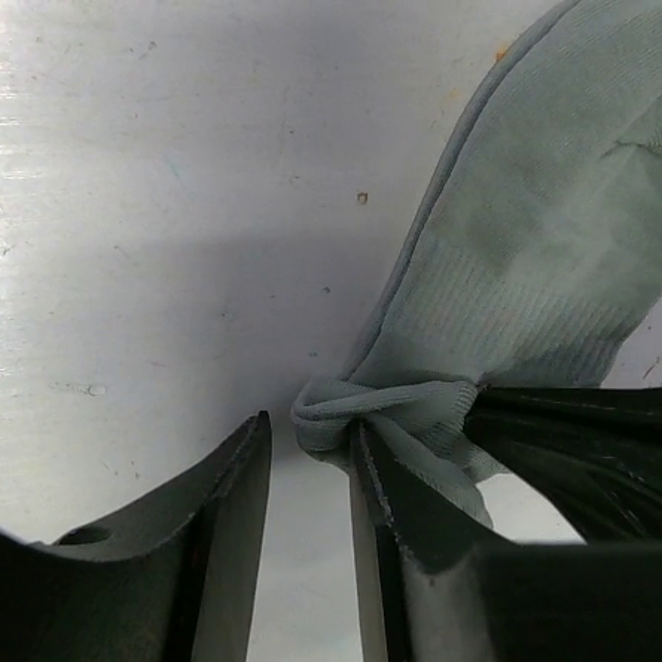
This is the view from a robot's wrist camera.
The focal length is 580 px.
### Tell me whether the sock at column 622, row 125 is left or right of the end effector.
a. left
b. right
b

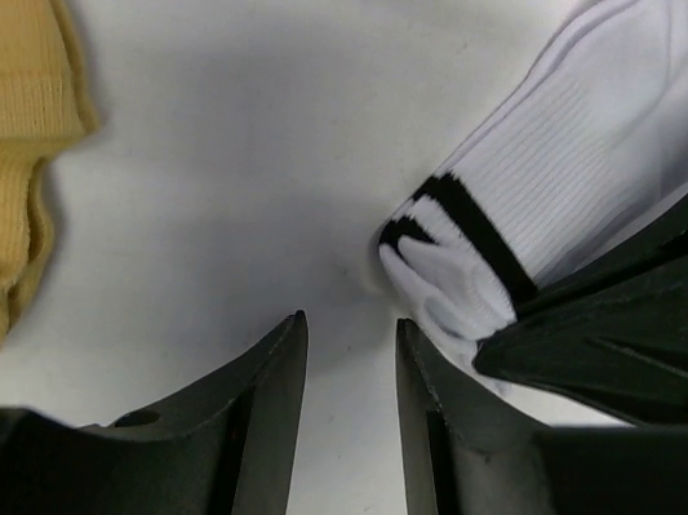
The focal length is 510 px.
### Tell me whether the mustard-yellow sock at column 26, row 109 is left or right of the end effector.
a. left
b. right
a

